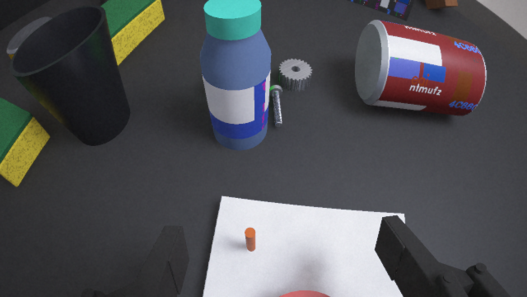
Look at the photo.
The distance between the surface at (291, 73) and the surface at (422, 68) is 11.2 centimeters.
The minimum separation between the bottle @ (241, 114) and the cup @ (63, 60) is 6.9 centimeters.
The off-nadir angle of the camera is 33°.
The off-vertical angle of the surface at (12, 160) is 0°.
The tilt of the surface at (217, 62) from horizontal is 68°.
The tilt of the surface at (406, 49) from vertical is 58°.
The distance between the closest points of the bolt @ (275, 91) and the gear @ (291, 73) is 0.7 centimeters.
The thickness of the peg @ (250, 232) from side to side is 0.5 centimeters.
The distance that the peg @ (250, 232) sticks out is 3.3 centimeters.
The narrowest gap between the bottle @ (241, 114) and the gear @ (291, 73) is 3.7 centimeters.
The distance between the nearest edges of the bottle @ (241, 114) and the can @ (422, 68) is 8.3 centimeters.
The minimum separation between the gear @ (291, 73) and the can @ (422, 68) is 4.4 centimeters.
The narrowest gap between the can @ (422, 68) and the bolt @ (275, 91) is 7.0 centimeters.
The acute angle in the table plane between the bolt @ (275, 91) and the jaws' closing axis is 90°.
